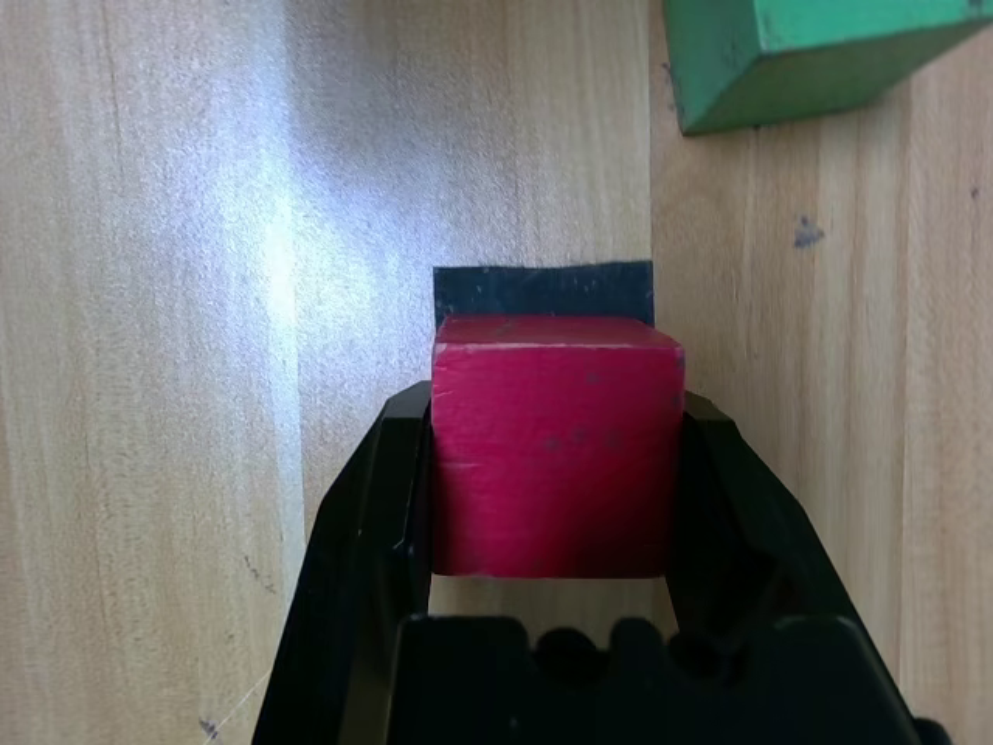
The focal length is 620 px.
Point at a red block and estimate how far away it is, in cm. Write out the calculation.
Location: (554, 460)
Edges: (433, 447), (677, 447)
Apparent size = 677 - 433 = 244 px
True size ~ 4.0 cm
Distance from the camera = focal length * true size / apparent size = 620 * 4.0 / 244 = 10.2 cm
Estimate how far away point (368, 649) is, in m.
0.072
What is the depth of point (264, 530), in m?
0.144
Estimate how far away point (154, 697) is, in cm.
14.6
